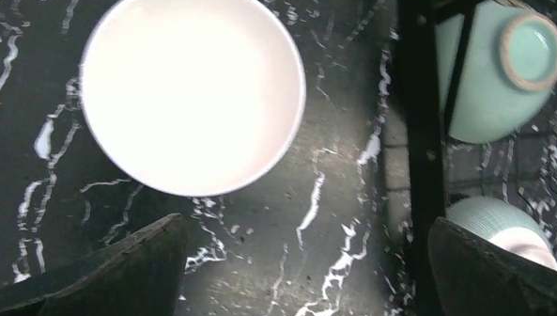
**Is pixel [348, 9] farther from the camera than pixel [133, 46]?**
Yes

**how far away is pixel [466, 279] from the camera in this shot
Roughly is fine. Reply in plain English.**
Looking through the camera, pixel [466, 279] is about 107 mm away.

**How far from the camera would you say pixel [522, 274] is? Roughly is fine. Reply in plain English.**
Measured from the camera, pixel [522, 274] is 84 mm away.

**What distance separates pixel [106, 292] from the camera? Roughly is fine. Reply in plain English.**
The image puts pixel [106, 292] at a depth of 93 mm.

